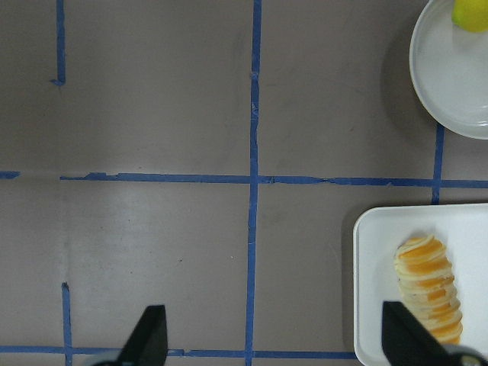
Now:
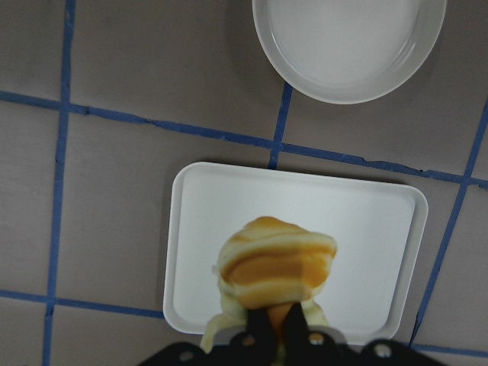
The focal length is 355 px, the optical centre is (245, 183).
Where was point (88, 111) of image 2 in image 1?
[273, 180]
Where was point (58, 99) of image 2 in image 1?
[248, 174]
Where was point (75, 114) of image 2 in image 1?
[262, 184]
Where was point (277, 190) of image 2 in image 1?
[442, 222]
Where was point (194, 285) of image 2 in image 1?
[377, 322]
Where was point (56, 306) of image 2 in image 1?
[253, 359]
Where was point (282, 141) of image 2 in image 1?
[441, 178]
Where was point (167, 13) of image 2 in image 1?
[332, 90]
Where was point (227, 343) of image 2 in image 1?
on the gripper
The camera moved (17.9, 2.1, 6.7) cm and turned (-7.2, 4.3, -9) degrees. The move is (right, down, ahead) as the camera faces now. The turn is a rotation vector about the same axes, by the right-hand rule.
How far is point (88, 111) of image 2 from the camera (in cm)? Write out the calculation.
Match in image 1: (273, 180)
Lens distortion: small
Without the rotation = (273, 180) rotated by (7.2, -4.3, 9) degrees = (250, 138)
Shift in x = 250 - 88 = 162 px
Pixels from centre = 250 - 245 = 5 px
Depth = (focal length * move right - pixels from centre * move ahead) / shift = (355 * 17.9 - 5 * 6.7) / 162 = (6354.5 - 33.5) / 162 = 6321 / 162 = 39.0 cm
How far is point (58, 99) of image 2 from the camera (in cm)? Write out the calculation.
Match in image 1: (248, 174)
Lens distortion: small
Without the rotation = (248, 174) rotated by (7.2, -4.3, 9) degrees = (226, 128)
Shift in x = 226 - 58 = 168 px
Pixels from centre = 226 - 245 = -19 px
Depth = (focal length * move right - pixels from centre * move ahead) / shift = (355 * 17.9 - (-19) * 6.7) / 168 = (6354.5 - (-127.3)) / 168 = 6481.8 / 168 = 38.6 cm
